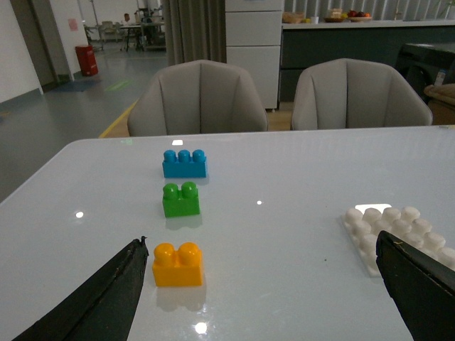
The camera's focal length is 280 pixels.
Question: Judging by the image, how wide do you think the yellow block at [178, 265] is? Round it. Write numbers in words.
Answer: Six centimetres.

